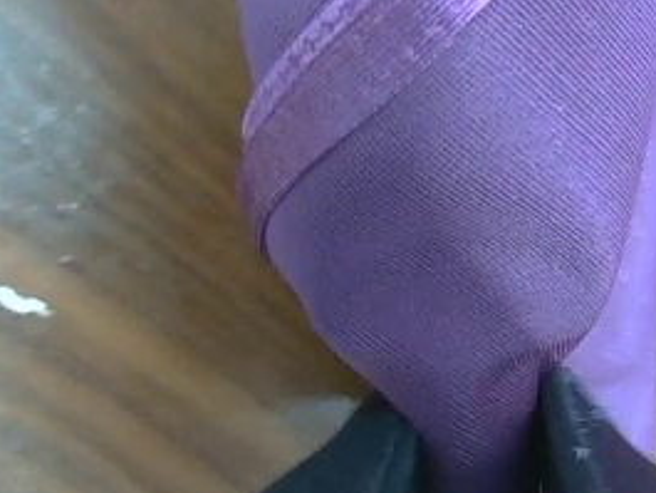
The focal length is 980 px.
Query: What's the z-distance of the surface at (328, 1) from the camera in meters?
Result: About 0.104 meters
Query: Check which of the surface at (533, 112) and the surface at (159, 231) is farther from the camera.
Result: The surface at (159, 231)
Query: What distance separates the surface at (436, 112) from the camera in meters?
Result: About 0.103 meters
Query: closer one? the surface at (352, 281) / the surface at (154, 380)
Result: The surface at (352, 281)
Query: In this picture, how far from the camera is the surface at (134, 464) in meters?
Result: About 0.153 meters
